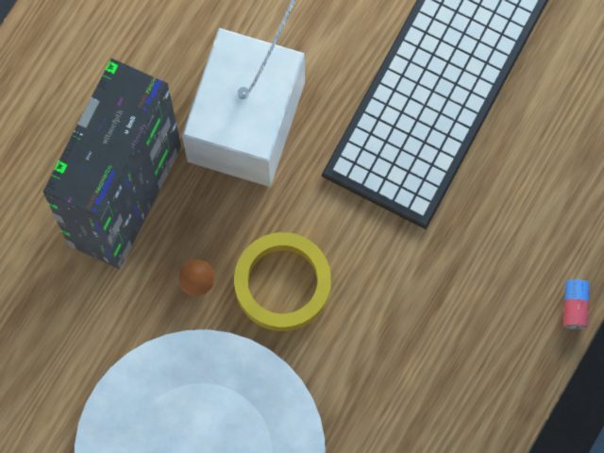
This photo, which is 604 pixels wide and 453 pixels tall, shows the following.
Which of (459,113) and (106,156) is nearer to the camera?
(106,156)

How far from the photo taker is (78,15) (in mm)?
2431

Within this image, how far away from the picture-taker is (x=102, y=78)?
7.121 ft

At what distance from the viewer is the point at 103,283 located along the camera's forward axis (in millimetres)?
2356

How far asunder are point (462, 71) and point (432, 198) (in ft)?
0.494

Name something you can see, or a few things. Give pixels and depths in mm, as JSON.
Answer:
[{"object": "keyboard", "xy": [430, 102], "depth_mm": 2386}, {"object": "box", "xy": [114, 163], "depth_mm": 2149}]

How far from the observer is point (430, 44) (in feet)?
7.881

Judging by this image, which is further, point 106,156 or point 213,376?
point 213,376

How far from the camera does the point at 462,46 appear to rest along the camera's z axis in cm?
240.1

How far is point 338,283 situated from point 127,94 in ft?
1.132

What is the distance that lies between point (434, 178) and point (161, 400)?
38.3 centimetres

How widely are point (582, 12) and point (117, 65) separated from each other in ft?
1.864

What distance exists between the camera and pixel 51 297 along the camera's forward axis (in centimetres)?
235.2

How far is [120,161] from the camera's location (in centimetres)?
214.9

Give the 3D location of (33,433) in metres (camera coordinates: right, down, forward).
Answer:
(-0.288, 0.222, 2.316)

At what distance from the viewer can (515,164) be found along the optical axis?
2386 millimetres

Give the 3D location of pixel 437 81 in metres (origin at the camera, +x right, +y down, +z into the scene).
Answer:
(0.150, -0.161, 2.395)
